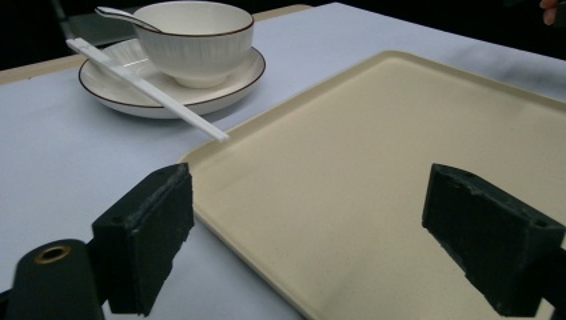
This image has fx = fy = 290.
What depth would a depth sensor at the camera report for the point at (x=175, y=28)?
a. 32.2 cm
b. 9.3 cm
c. 59.8 cm
d. 17.3 cm
a. 32.2 cm
The chopsticks located at (x=146, y=86) vs the point at (x=116, y=223): how much deeper into the scene is the first?
a. 4.9 cm
b. 9.5 cm
c. 18.5 cm
c. 18.5 cm
I'd like the distance from the camera to the point at (x=303, y=131).
a. 28.0 cm
b. 48.5 cm
a. 28.0 cm
Which is nearer to us in this shot, the point at (x=244, y=102) or the point at (x=238, y=127)?
a. the point at (x=244, y=102)
b. the point at (x=238, y=127)
b. the point at (x=238, y=127)
Is the point at (x=302, y=218) or is the point at (x=218, y=38) the farther one from the camera?
a. the point at (x=302, y=218)
b. the point at (x=218, y=38)
b. the point at (x=218, y=38)
Not the pixel distance, the real one: how far is the point at (x=303, y=131) from the chopsticks located at (x=146, y=86)?
a. 7.6 cm
b. 14.5 cm
c. 27.7 cm
b. 14.5 cm
